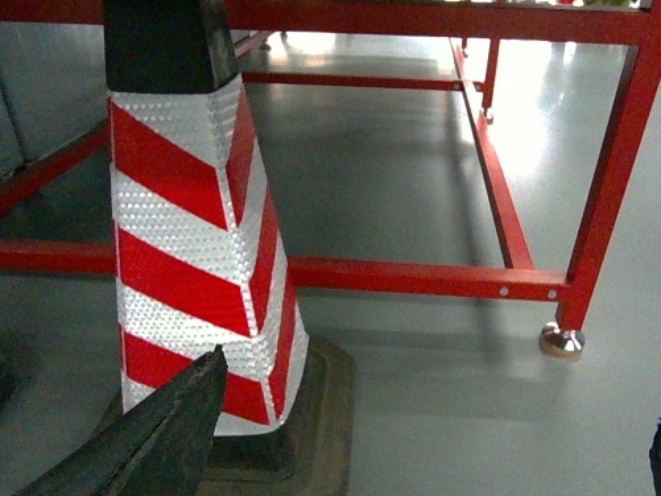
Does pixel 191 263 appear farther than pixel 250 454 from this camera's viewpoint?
No

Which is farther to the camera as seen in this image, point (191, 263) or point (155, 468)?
point (191, 263)

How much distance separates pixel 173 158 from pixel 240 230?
97mm

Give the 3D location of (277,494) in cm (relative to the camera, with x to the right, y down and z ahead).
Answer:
(-6.6, 31.4, 68.2)

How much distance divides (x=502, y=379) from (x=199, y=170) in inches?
24.45

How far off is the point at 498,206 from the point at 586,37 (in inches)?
19.19

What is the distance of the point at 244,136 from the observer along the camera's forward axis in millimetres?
590

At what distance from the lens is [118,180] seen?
21.48 inches

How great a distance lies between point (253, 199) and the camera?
2.008 feet

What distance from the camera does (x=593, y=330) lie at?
38.34 inches

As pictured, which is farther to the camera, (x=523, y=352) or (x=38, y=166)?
(x=38, y=166)

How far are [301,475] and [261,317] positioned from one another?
23.7cm

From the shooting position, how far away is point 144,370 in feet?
2.093

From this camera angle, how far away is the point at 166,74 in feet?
1.646

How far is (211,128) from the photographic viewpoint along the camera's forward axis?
519mm

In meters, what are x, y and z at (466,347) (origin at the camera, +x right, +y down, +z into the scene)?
(0.248, 0.182, 0.948)

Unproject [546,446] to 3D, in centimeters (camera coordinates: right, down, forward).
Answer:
(32.3, 29.7, 76.3)

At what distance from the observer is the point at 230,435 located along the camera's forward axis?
67.0cm

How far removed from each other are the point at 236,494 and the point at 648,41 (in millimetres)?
776

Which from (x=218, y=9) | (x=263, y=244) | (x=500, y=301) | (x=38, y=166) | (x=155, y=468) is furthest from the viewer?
(x=38, y=166)

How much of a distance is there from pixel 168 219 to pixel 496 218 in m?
0.752

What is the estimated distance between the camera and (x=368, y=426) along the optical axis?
0.804 meters

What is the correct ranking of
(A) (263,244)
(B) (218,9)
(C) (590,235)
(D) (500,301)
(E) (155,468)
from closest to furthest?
(E) (155,468)
(B) (218,9)
(A) (263,244)
(C) (590,235)
(D) (500,301)
